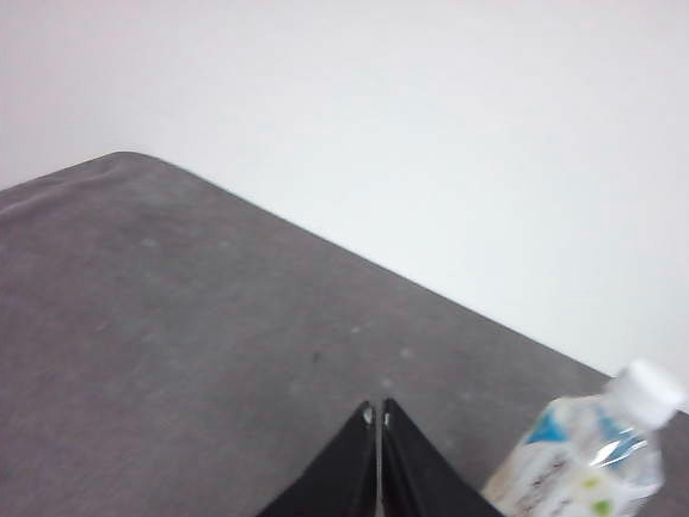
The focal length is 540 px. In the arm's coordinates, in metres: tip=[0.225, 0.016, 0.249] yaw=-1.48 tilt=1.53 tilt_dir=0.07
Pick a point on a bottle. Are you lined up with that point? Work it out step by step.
Bottle: at (583, 471)
Where the gripper would land if it went straight down: below the picture
Offset right in the picture ≈ 0.133 m
Offset up in the picture ≈ 0.105 m
Picture right, in the arm's axes = (cos(yaw), sin(yaw)) = (cos(-1.48), sin(-1.48)) = (0.091, -0.996)
Picture up, in the arm's axes = (-sin(yaw), cos(yaw)) = (0.996, 0.091)
Move = offset right * picture right + offset up * picture up = 0.133 * (0.091, -0.996) + 0.105 * (0.996, 0.091) = (0.117, -0.123) m
New position = tip + move = (0.225, 0.016) + (0.117, -0.123) = (0.342, -0.107) m
Distance to move = sqrt(0.117^2 + (-0.123)^2) = 0.170 m
Lined up (within 0.02 m)? 0.170 >= 0.02, so no
